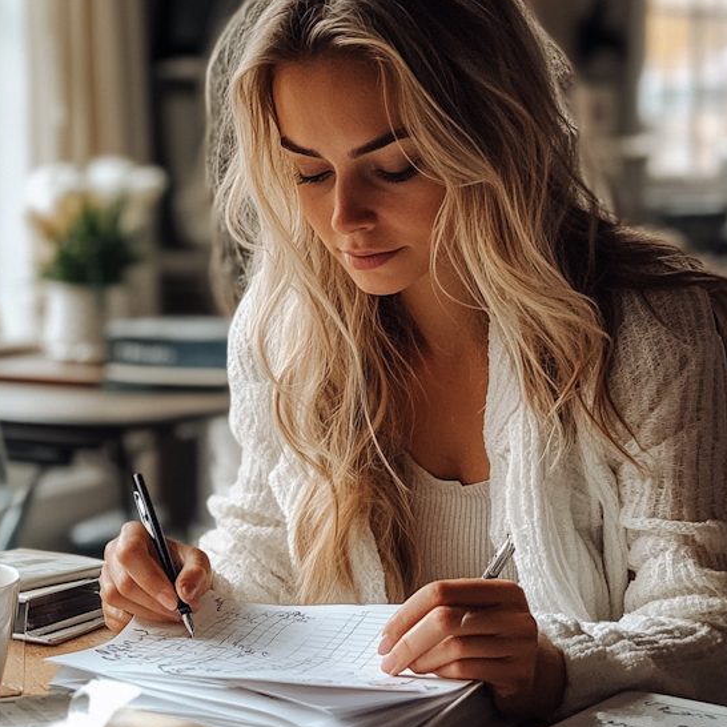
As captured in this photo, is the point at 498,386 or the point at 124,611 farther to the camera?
the point at 498,386

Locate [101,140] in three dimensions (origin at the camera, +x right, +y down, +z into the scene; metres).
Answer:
(-0.81, -0.69, 3.59)

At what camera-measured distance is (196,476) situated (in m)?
3.64

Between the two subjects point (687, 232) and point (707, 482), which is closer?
point (707, 482)

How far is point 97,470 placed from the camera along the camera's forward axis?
3714 millimetres

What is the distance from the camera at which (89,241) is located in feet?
9.20

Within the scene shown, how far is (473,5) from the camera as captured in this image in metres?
1.05

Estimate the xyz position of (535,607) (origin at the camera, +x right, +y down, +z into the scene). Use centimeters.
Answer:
(16, 23, 111)

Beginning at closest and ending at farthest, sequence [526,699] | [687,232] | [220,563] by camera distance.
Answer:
[526,699], [220,563], [687,232]

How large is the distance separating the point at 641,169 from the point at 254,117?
4.12 m

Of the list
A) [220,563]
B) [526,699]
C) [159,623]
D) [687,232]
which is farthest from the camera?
[687,232]

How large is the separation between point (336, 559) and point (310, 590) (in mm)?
42

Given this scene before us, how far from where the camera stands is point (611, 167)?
4.68 metres

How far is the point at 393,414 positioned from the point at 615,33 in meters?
4.05

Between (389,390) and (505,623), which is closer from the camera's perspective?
(505,623)

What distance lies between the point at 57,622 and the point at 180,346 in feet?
4.86

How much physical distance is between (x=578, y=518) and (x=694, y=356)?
0.64ft

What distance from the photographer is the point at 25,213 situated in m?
3.00

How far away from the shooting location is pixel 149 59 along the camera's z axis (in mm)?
3798

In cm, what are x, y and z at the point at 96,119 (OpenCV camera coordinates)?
(-83, -76, 359)

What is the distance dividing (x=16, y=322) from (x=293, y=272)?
2524 mm

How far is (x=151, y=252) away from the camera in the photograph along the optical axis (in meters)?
3.82

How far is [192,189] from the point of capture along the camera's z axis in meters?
3.76
